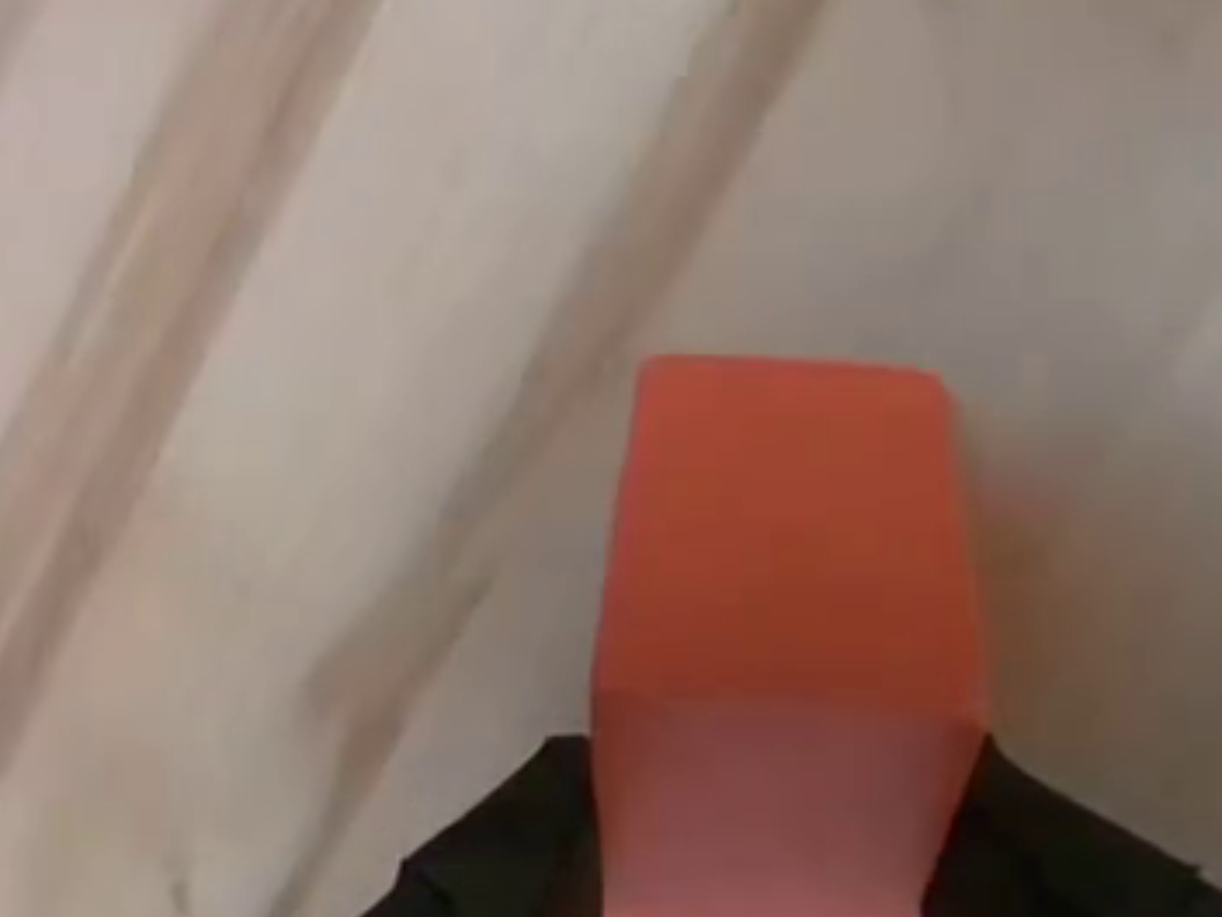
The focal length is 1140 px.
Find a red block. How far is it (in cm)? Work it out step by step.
Pixel: (786, 675)
Opposite edges: (595, 663), (980, 663)
Size in the image = 980 - 595 = 385 px
Actual size ≈ 2.9 cm
Depth = focal length · actual size / size in the image = 1140 · 2.9 / 385 = 8.6 cm
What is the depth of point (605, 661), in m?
0.086
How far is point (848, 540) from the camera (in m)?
0.093
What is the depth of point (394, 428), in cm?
12.4
